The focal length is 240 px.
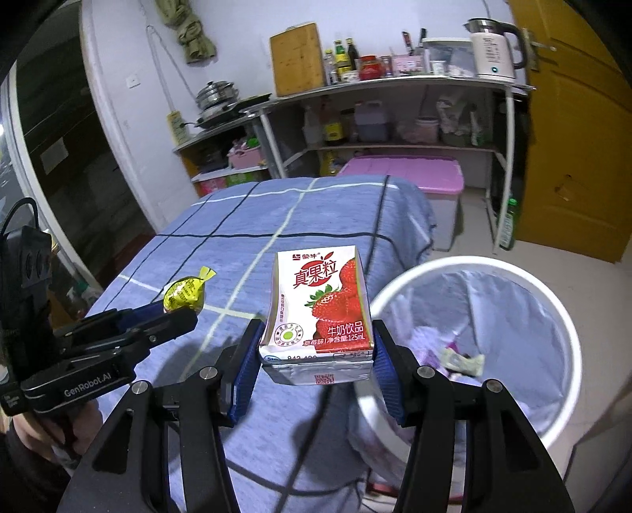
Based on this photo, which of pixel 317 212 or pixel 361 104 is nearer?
pixel 317 212

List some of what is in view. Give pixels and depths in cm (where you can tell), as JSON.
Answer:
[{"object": "pink-lidded storage box", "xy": [415, 174], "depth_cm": 87.2}, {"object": "bin", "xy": [561, 316]}, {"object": "wrapper", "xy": [186, 294], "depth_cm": 15.2}, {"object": "strawberry milk carton", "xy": [320, 312], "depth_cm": 11.4}]

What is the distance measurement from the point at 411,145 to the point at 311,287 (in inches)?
43.41

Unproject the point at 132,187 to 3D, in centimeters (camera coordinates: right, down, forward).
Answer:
(-114.5, -49.4, 115.7)

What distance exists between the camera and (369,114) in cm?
98.0

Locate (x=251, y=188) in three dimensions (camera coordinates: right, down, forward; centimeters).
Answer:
(-16.3, -20.1, 59.5)

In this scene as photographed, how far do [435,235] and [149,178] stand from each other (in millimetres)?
1574

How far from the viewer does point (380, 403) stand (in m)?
0.17

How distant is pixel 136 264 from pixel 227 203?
0.28 m

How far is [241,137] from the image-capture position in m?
1.16

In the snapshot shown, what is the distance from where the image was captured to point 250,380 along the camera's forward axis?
8.8 centimetres

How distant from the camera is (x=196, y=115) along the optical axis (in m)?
1.29

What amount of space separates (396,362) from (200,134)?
146.0 centimetres

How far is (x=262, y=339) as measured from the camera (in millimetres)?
106

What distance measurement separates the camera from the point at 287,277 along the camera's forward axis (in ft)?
0.43

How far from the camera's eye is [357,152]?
1.20m

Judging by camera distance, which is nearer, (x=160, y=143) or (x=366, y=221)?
(x=366, y=221)

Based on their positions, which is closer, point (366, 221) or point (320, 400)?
point (320, 400)
